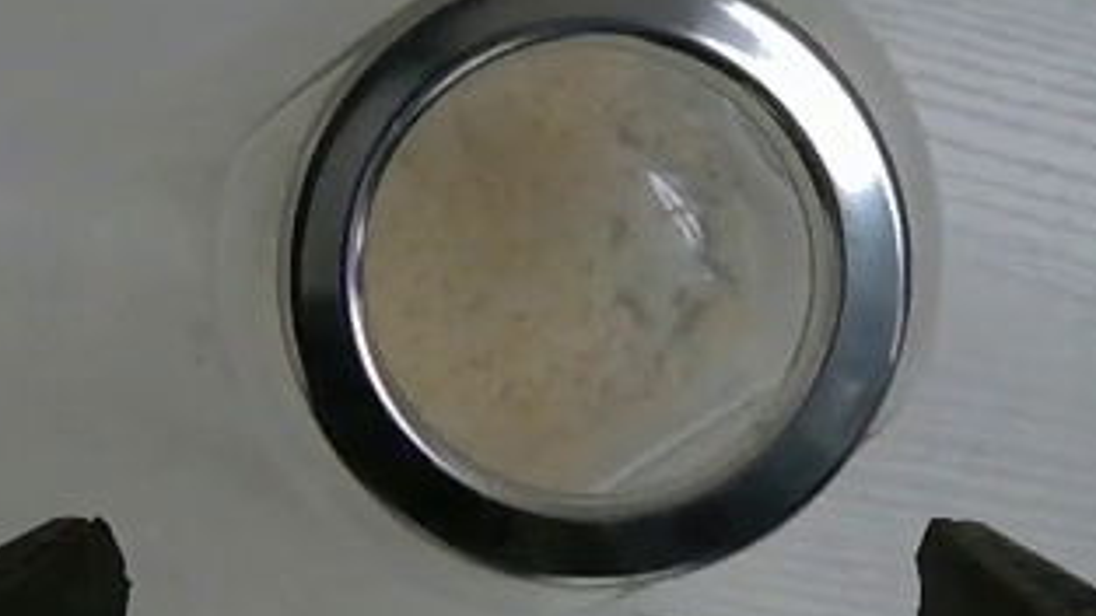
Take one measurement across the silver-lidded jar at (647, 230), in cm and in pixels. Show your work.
True size ≈ 13.1 cm
Edge pixels: (293, 467), (890, 69)
Size in the image = √((890 − 293)² + (467 − 69)²) = 718 px
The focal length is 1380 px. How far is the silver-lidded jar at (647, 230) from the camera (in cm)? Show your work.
Distance = focal length × true size ÷ size in the image = 1380 × 13.1 ÷ 718 = 25.2 cm
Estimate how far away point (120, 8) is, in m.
0.243
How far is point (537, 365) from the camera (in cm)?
24.5
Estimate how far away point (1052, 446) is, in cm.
25.6
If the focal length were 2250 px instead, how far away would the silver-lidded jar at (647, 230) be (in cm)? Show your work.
Distance = focal length × true size ÷ size in the image = 2250 × 13.1 ÷ 718 = 41.1 cm
